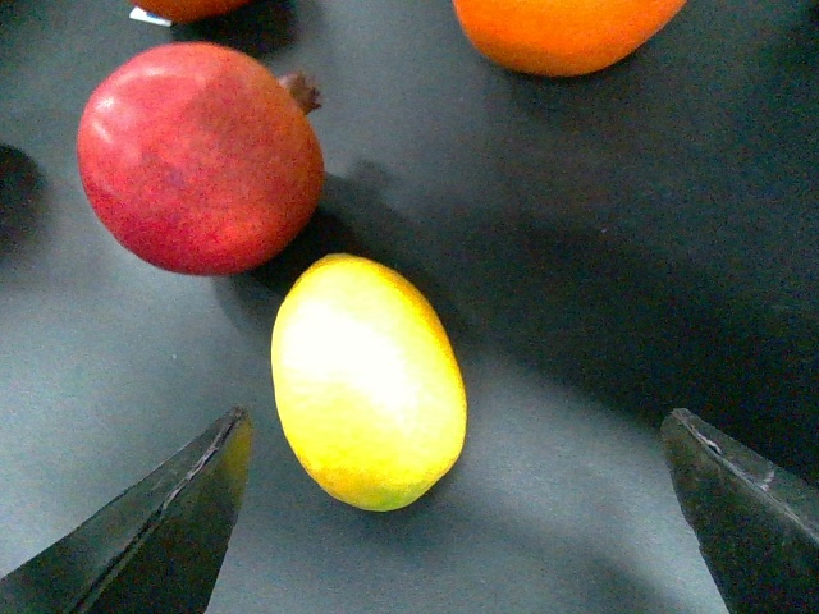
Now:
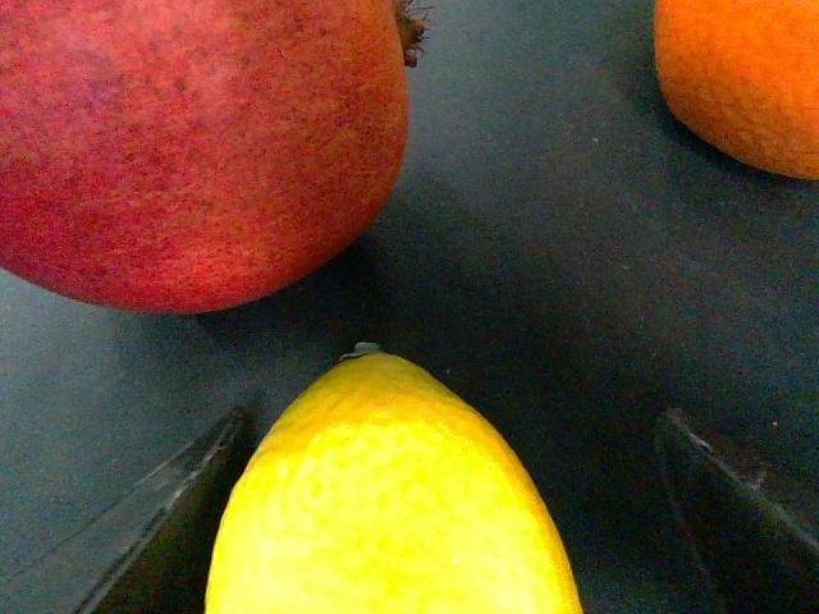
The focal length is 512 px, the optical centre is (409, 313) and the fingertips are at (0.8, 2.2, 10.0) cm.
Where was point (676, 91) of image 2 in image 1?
[491, 52]
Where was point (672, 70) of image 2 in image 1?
[481, 42]
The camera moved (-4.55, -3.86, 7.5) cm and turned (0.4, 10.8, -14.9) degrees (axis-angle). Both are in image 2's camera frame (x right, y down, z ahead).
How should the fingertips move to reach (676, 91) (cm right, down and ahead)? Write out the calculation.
Match in image 1: (491, 52)
Lens distortion: small
With the camera's turn undone = (491, 52) rotated by (-0.4, -10.8, 14.9) degrees = (457, 79)
Disparity in x = 457 - 676 = -219 px
Pixels from centre = 457 - 409 = 48 px
Depth = (focal length * move right - pixels from centre * move ahead) / disparity = (512 * (-4.55) - 48 * 7.5) / (-219) = (-2329.6 - 360) / (-219) = -2689.6 / (-219) = 12.3 cm
Right of the camera = (x - centre x) * depth / focal length = (676 - 409) * 12.3 / 512 = 6.4 cm
Down from the camera = (y - centre y) * depth / focal length = (91 - 313) * 12.3 / 512 = -5.3 cm
From the fingertips = (right, down, depth) - fingertips = (6.4, -5.3, 12.3) - (0.8, 2.2, 10.0) = (5.6, -7.5, 2.3) cm
Would closing now pinch that exact spot? no
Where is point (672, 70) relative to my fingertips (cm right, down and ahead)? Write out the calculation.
Match in image 1: (481, 42)
Lens distortion: small
With the camera's turn undone = (481, 42) rotated by (-0.4, -10.8, 14.9) degrees = (450, 67)
Disparity in x = 450 - 672 = -222 px
Pixels from centre = 450 - 409 = 41 px
Depth = (focal length * move right - pixels from centre * move ahead) / disparity = (512 * (-4.55) - 41 * 7.5) / (-222) = (-2329.6 - 307.5) / (-222) = -2637.1 / (-222) = 11.9 cm
Right of the camera = (x - centre x) * depth / focal length = (672 - 409) * 11.9 / 512 = 6.1 cm
Down from the camera = (y - centre y) * depth / focal length = (70 - 313) * 11.9 / 512 = -5.6 cm
From the fingertips = (right, down, depth) - fingertips = (6.1, -5.6, 11.9) - (0.8, 2.2, 10.0) = (5.3, -7.8, 1.9) cm
Would closing now pinch that exact spot? no
